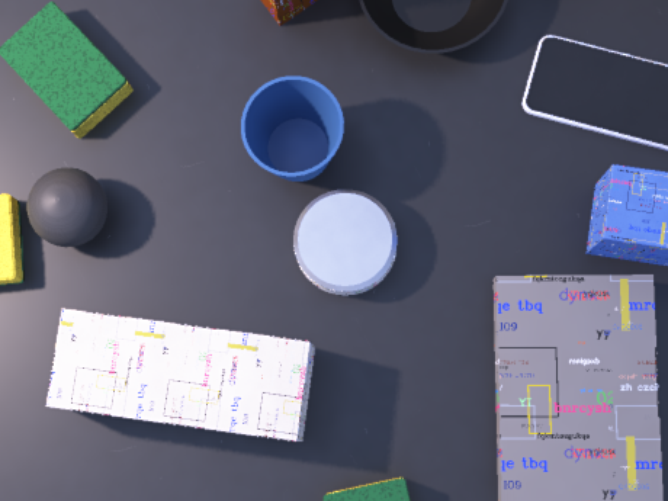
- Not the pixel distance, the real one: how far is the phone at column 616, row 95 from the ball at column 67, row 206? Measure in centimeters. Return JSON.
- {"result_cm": 46.5}
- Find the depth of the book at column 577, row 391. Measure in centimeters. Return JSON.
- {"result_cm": 97.9}
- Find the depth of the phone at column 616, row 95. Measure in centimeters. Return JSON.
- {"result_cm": 103.3}
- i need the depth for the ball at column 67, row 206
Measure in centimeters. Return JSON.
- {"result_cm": 97.5}
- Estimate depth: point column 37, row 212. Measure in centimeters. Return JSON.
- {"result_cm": 98.2}
